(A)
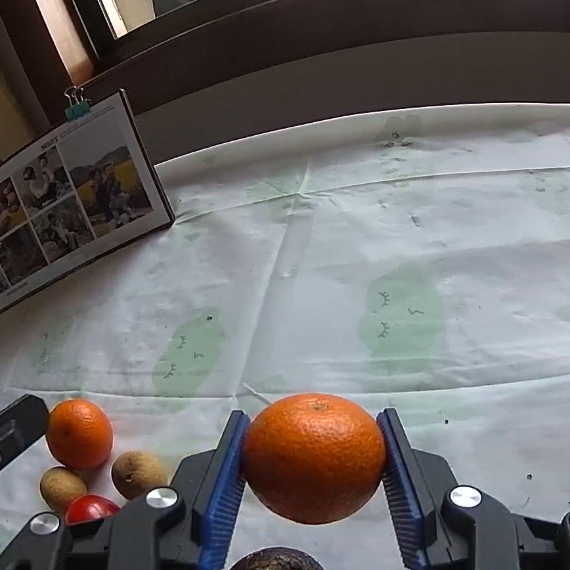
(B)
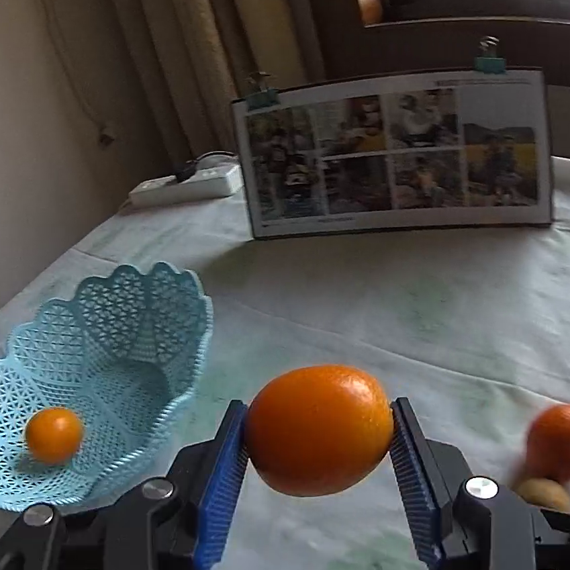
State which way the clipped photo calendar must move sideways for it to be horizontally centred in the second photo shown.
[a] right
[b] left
b
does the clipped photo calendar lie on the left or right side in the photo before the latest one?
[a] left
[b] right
a
